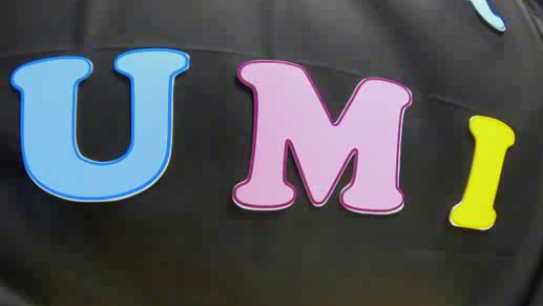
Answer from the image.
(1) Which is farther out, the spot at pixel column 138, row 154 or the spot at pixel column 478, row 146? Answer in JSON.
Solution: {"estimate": "spot at pixel column 478, row 146"}
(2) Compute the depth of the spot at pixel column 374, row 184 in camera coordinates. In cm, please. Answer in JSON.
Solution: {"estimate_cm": 64.2}
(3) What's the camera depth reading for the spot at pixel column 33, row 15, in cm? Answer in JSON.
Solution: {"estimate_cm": 52.1}
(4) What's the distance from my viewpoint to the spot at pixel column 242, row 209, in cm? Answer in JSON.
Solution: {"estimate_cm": 61.0}
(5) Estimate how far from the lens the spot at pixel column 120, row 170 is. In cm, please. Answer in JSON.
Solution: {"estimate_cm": 55.3}
